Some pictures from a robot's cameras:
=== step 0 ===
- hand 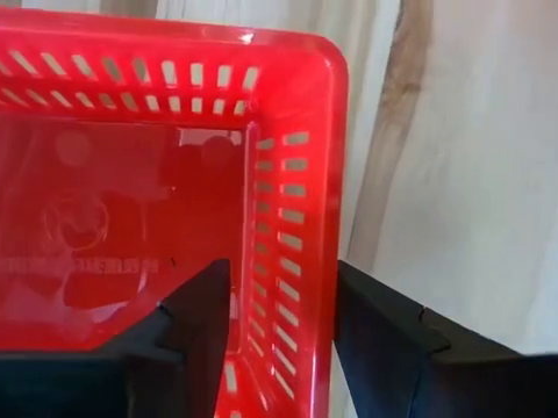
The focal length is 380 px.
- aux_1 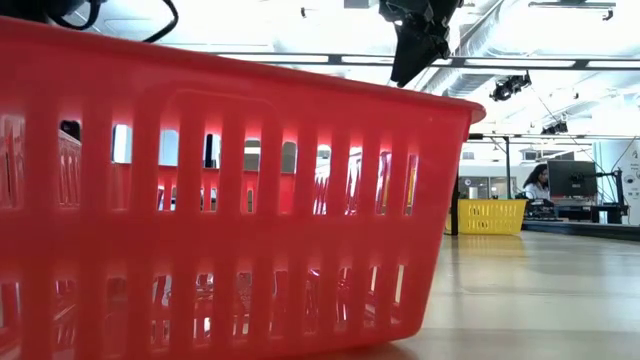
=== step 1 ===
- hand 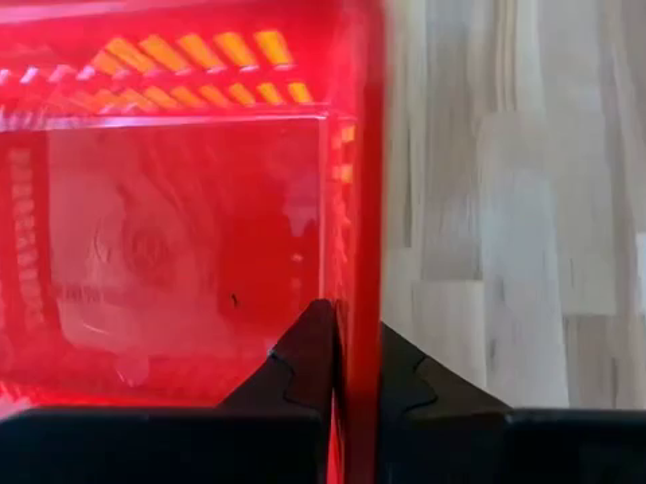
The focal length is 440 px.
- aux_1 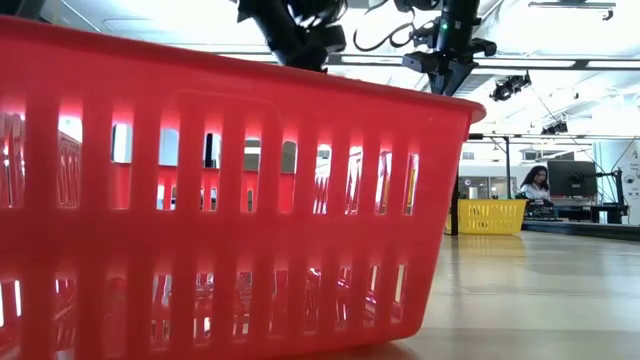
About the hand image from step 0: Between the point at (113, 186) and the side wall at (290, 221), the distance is 67 mm.
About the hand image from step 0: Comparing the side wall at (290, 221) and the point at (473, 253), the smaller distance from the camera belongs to the side wall at (290, 221).
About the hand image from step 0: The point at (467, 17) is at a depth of 152 mm.
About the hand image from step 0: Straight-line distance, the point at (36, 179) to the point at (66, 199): 12 mm.
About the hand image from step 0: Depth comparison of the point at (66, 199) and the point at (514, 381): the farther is the point at (66, 199).
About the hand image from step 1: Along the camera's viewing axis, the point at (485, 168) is 303 mm out.
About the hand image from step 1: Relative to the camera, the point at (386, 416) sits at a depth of 65 mm.
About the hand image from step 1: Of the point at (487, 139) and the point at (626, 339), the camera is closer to the point at (626, 339).
